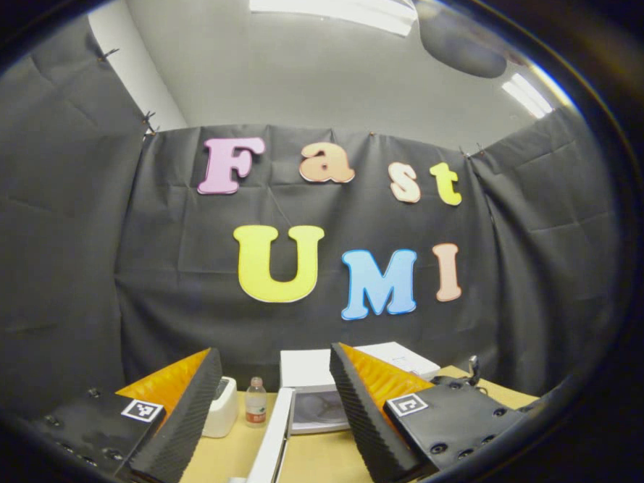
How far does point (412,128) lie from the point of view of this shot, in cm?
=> approx. 238.5 centimetres
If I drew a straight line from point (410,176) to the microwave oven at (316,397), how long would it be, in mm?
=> approx. 1234 millimetres
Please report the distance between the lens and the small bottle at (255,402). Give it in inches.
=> approx. 18.3 inches
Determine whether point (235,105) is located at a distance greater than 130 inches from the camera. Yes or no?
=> no
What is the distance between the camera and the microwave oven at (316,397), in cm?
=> approx. 61.1 centimetres
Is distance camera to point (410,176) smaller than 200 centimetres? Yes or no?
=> yes
